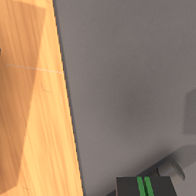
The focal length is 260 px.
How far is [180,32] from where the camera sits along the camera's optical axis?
11.8 cm

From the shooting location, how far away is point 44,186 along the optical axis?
0.153 m

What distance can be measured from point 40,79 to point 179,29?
6.9 centimetres

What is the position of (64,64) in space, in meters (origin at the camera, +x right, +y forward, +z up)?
(-0.016, 0.127, 0.016)

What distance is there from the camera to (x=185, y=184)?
5.83 inches

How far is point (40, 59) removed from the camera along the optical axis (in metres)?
0.125

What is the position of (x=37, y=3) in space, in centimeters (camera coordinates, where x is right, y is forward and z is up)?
(-2.6, 11.6, 4.1)

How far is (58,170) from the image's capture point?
14.8cm

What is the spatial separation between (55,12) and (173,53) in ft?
0.187

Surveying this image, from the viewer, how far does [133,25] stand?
0.388ft

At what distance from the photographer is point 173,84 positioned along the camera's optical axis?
0.127 metres

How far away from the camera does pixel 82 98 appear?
0.435 feet

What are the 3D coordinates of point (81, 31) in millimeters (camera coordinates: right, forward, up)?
(-8, 121, 30)

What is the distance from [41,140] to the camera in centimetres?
14.2
